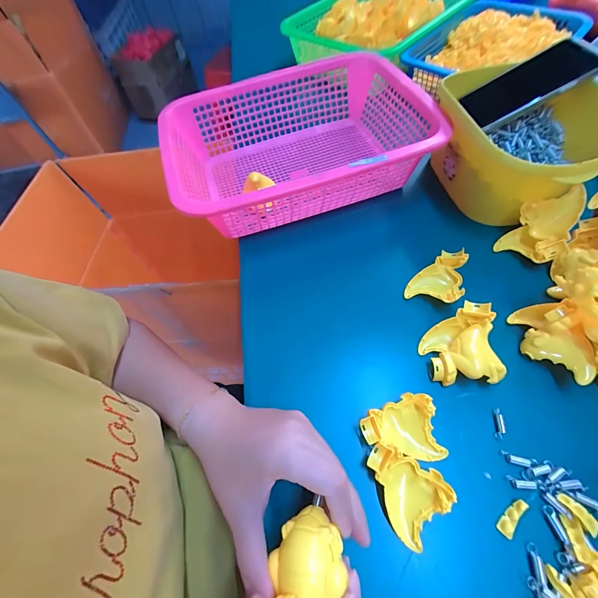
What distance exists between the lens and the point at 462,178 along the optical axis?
0.377 metres

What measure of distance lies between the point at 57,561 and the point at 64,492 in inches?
1.22

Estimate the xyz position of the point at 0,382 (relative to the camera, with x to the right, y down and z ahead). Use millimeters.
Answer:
(-167, 47, 164)

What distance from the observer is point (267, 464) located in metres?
0.201

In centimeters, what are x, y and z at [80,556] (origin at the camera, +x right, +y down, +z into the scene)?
(-12.1, 14.3, 16.3)

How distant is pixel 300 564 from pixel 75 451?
0.153 m

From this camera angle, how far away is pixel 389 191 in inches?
16.78

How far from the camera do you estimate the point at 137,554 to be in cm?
18.7

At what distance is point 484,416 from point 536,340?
0.297 feet

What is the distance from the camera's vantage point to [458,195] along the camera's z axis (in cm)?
40.7

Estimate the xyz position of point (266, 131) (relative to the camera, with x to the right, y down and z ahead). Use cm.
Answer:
(-5.6, -28.6, 50.2)

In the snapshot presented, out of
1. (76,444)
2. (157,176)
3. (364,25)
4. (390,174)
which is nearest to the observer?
(76,444)

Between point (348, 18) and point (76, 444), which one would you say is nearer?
point (76, 444)

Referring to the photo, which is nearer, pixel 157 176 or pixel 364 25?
pixel 364 25

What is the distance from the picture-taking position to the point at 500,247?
36.5cm

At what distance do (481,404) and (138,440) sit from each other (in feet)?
0.983

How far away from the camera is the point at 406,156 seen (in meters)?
0.342

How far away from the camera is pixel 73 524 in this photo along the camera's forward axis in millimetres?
164

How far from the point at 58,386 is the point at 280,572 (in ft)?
0.600

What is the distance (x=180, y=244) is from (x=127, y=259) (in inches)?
8.45

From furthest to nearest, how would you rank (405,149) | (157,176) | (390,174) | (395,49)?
(157,176) → (395,49) → (390,174) → (405,149)

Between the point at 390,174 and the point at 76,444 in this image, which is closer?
the point at 76,444

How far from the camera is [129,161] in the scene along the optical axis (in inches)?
26.05
